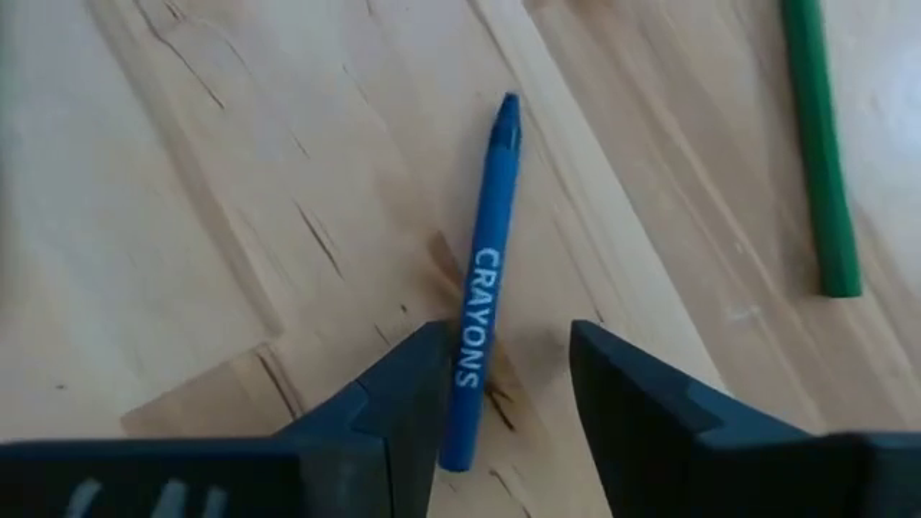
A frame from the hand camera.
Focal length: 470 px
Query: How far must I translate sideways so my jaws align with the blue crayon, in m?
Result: left 0.009 meters
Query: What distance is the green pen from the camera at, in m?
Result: 0.113 meters
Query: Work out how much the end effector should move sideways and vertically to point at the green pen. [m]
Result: right 0.074 meters / up 0.042 meters
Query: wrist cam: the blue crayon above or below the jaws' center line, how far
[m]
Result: up 0.013 meters
